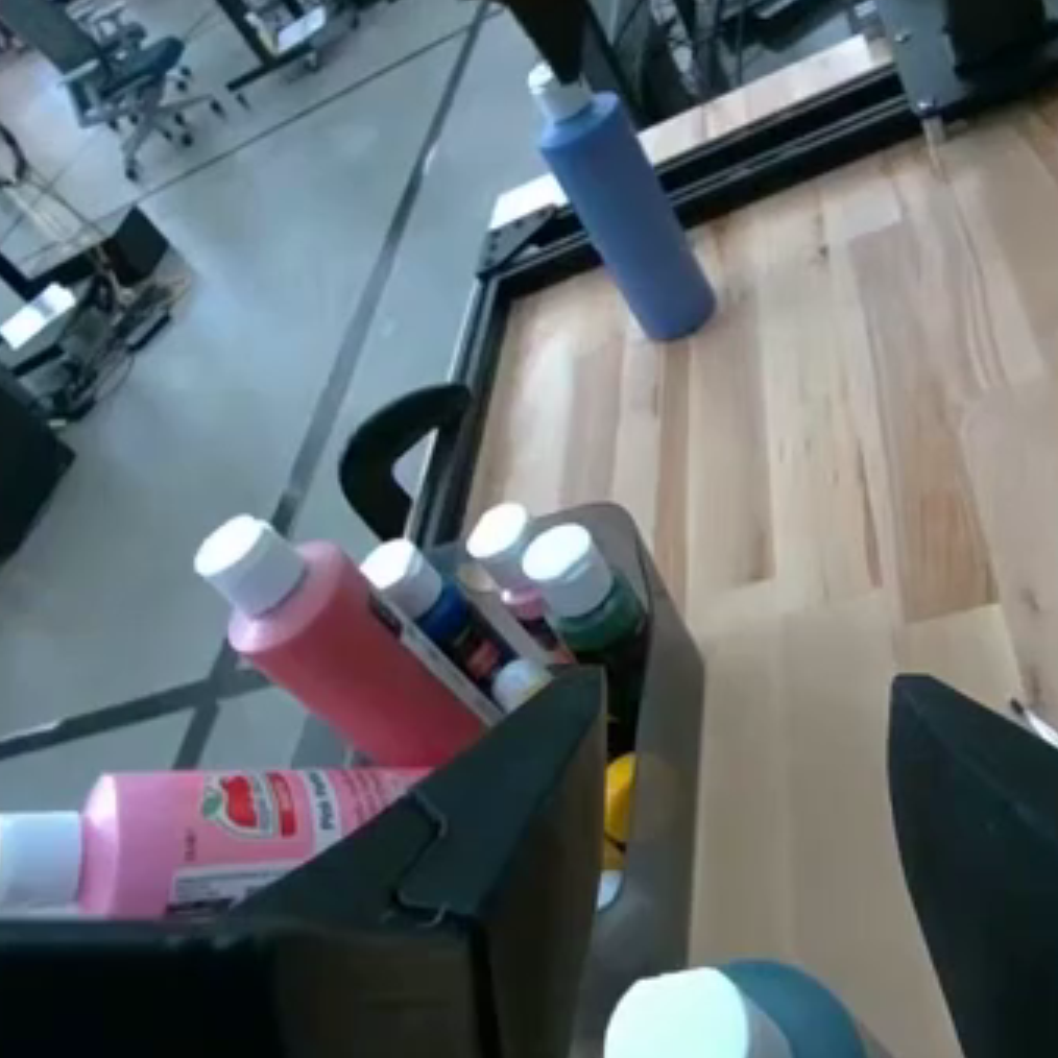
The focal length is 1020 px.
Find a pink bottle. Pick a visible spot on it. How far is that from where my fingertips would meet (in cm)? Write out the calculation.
Where the fingertips would meet: at (754, 736), depth ≈ 11.0 cm
Pink bottle: at (317, 630), depth ≈ 34.1 cm
Ahead = object depth − fingertip depth = 34.1 − 11.0 = 23.1 cm
Right of the fingertips ≈ -12.5 cm
Down from the fingertips ≈ 0.5 cm
Total distance = √(ahead² + right² + down²) = √(23.1² + (-12.5)² + 0.5²) = 26.3 cm
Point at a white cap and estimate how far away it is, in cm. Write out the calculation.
Pixel: (699, 1056)
Opposite edges: (605, 1040), (784, 1040)
Apparent size = 784 − 605 = 179 px
Physical size ≈ 3.0 cm
Depth = focal length × physical size / apparent size = 1020 × 3.0 / 179 = 17.1 cm
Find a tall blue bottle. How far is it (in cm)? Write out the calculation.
Pixel: (596, 158)
Opposite edges: (580, 216), (656, 178)
Apparent size = √((656 − 580)² + (216 − 178)²) = 85 px
Physical size ≈ 4.7 cm
Depth = focal length × physical size / apparent size = 1020 × 4.7 / 85 = 56.4 cm
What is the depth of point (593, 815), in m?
0.094
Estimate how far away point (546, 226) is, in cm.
74.6
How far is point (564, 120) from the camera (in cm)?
52.8
